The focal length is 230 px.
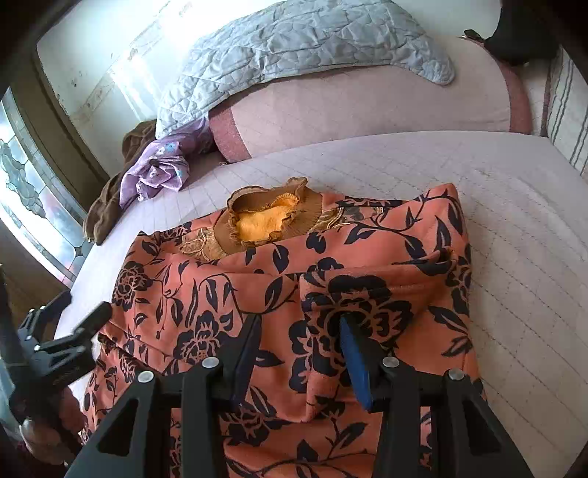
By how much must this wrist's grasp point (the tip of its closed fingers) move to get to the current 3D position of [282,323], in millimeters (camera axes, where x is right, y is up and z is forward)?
(-12, -16, 41)

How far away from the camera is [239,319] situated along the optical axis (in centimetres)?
18.1

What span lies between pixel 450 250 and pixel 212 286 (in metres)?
0.21

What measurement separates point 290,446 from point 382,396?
0.357 ft

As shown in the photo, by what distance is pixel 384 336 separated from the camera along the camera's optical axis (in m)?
0.14

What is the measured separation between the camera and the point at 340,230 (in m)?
0.23

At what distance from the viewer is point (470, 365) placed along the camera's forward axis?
10.5 centimetres

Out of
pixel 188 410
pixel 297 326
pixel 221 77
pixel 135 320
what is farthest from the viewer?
pixel 221 77

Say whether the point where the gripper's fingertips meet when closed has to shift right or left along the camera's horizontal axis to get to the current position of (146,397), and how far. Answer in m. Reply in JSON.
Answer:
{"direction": "left", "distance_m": 0.051}

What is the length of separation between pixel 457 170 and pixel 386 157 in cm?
11.5

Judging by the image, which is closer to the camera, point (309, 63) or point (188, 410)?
point (188, 410)

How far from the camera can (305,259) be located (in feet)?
0.73

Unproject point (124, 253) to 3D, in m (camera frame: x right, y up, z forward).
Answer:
(-0.387, 0.006, 0.396)

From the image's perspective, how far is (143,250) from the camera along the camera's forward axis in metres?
0.29

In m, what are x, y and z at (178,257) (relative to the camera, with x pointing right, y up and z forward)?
(-0.155, -0.003, 0.266)

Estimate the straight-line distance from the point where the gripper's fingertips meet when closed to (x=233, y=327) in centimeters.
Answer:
7.9

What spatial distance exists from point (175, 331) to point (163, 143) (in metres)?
0.42

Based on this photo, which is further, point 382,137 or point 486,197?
point 382,137

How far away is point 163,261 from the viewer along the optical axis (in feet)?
0.93

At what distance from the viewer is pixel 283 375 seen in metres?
0.15

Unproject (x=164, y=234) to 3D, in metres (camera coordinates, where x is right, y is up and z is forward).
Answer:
(-0.223, 0.035, 0.332)

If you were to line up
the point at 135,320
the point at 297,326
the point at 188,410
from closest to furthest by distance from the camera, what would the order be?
the point at 188,410 → the point at 297,326 → the point at 135,320

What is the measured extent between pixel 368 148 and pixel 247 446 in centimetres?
42.2

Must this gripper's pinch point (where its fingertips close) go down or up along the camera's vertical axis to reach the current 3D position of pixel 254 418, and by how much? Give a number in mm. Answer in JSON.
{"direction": "down", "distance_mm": 85}

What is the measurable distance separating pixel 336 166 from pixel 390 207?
151 mm

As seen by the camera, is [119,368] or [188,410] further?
[119,368]

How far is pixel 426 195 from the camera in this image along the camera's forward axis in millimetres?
177
